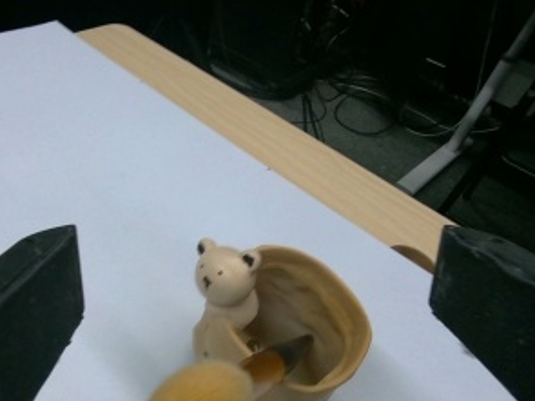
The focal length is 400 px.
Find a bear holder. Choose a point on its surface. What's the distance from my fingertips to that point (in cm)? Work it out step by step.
Where the fingertips would meet: pixel (253, 240), depth ≈ 11.2 cm
Bear holder: pixel (278, 296), depth ≈ 23.0 cm
Ahead = object depth - fingertip depth = 23.0 - 11.2 = 11.8 cm
Right of the fingertips ≈ 2.4 cm
Down from the fingertips ≈ 4.0 cm
Straight-line distance = √(ahead² + right² + down²) = √(11.8² + 2.4² + 4.0²) = 12.7 cm
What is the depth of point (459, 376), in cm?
24.8
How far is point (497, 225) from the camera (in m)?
1.304
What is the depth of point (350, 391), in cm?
23.7
